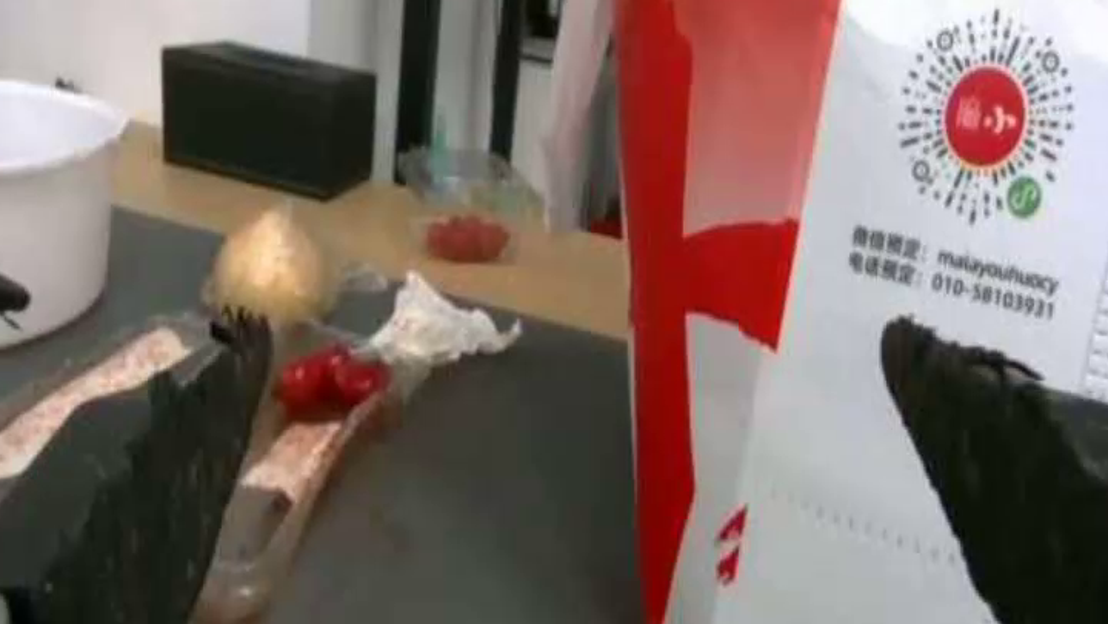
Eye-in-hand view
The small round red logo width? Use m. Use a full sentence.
In reality, the small round red logo is 0.022 m wide.
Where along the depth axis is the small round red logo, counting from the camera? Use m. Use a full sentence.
Seen from the camera, the small round red logo lies at a depth of 0.219 m.
